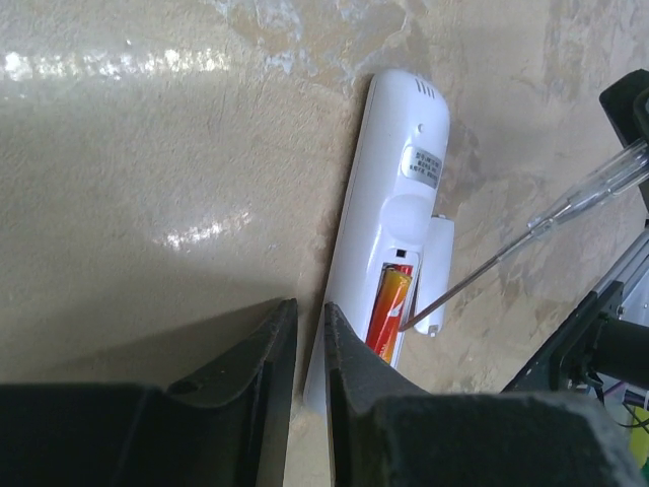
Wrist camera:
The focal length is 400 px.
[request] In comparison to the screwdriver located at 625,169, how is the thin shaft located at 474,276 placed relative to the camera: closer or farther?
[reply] Farther.
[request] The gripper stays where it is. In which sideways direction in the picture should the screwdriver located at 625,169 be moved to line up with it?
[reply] Left.
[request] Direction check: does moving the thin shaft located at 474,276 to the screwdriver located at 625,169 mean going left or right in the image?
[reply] Right.
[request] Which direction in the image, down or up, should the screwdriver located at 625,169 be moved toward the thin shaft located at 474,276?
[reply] Down.
